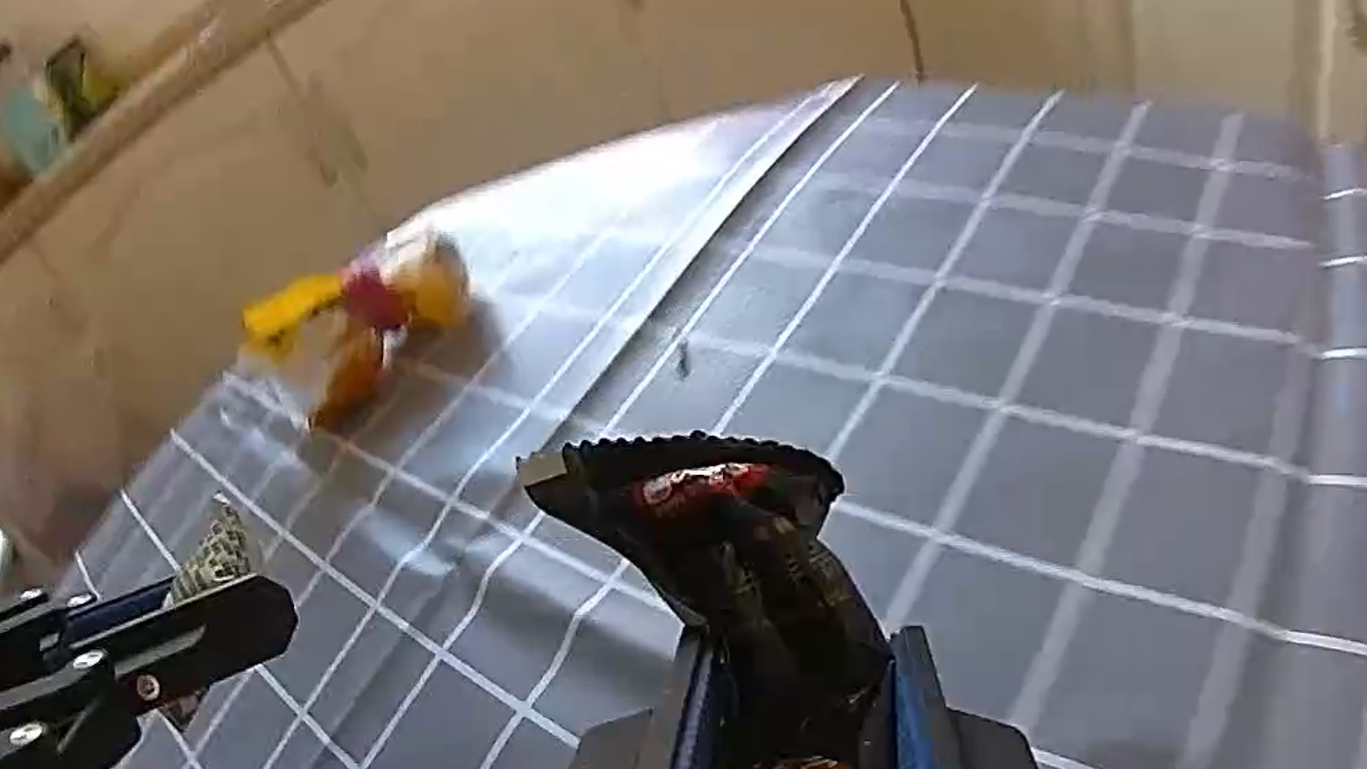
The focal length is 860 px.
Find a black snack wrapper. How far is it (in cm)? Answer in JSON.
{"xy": [716, 521], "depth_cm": 11.7}
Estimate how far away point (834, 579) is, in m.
0.118
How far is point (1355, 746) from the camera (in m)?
0.127
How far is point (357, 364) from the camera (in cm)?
28.0
